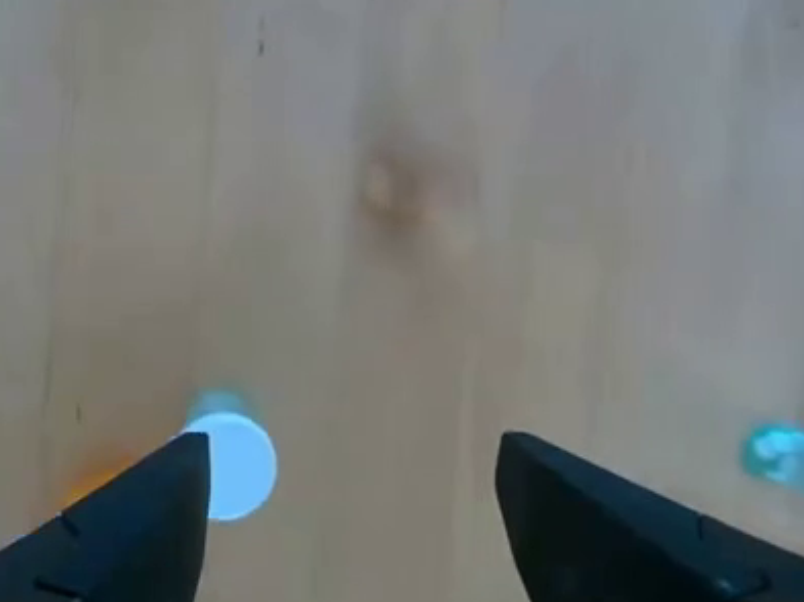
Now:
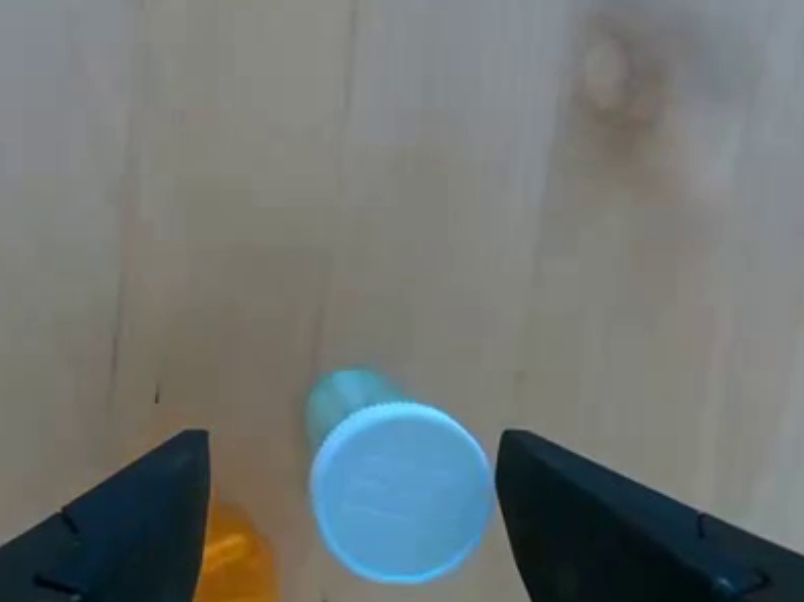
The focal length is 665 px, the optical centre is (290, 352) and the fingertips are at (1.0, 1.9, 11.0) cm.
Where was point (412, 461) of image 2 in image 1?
[224, 445]
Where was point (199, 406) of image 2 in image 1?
[107, 422]
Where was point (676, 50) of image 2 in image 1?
[428, 169]
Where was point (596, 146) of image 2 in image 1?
[376, 233]
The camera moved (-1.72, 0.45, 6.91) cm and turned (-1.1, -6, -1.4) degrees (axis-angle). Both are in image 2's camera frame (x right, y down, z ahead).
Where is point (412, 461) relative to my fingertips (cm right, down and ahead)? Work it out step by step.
Match in image 1: (224, 445)
Lens distortion: small
Without the rotation = (224, 445) rotated by (1.1, 6, 1.4) degrees = (292, 431)
Disparity in x = 292 − 412 = -120 px
Pixels from centre = 292 − 290 = 2 px
Depth = (focal length × move right − pixels from centre × move ahead) ÷ disparity = (665 × (-1.72) − 2 × 6.91) ÷ (-120) = (-1143.8 − 13.82) ÷ (-120) = -1157.62 ÷ (-120) = 9.6 cm
Right of the camera = (x − centre x) × depth ÷ focal length = (412 − 290) × 9.6 ÷ 665 = 1.8 cm
Down from the camera = (y − centre y) × depth ÷ focal length = (461 − 352) × 9.6 ÷ 665 = 1.6 cm
From the fingertips = (right, down, depth) − fingertips = (1.8, 1.6, 9.6) − (1.0, 1.9, 11.0) = (0.8, -0.3, -1.4) cm
Between the fingers? yes
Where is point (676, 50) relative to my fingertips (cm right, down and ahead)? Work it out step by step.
Match in image 1: (428, 169)
Lens distortion: small
Without the rotation = (428, 169) rotated by (1.1, 6, 1.4) degrees = (508, 154)
Disparity in x = 508 − 676 = -168 px
Pixels from centre = 508 − 290 = 218 px
Depth = (focal length × move right − pixels from centre × move ahead) ÷ disparity = (665 × (-1.72) − 218 × 6.91) ÷ (-168) = (-1143.8 − 1506.38) ÷ (-168) = -2650.18 ÷ (-168) = 15.8 cm
Right of the camera ≈ 9.3 cm
Down from the camera ≈ -7.3 cm
From the fingertips = (right, down, depth) − fingertips = (9.3, -7.3, 15.8) − (1.0, 1.9, 11.0) = (8.3, -9.2, 4.8) cm
Between the fingers? no
